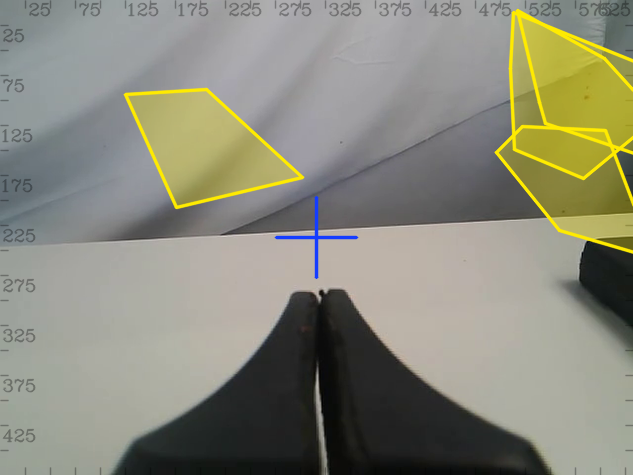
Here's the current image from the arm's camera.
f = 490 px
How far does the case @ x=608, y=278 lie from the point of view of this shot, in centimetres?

48.5 centimetres

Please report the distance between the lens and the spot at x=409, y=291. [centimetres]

54.7 centimetres

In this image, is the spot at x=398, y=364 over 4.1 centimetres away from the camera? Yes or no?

yes

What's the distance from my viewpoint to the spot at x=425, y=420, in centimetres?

6.3 centimetres

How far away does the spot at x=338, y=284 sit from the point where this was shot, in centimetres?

56.0 centimetres

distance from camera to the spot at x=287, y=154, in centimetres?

89.0 centimetres

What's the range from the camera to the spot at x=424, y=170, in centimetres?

95.6 centimetres

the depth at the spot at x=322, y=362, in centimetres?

10.1 centimetres

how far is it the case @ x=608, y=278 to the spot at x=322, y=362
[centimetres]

48.2 centimetres

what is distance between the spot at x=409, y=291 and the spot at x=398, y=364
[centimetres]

47.7 centimetres

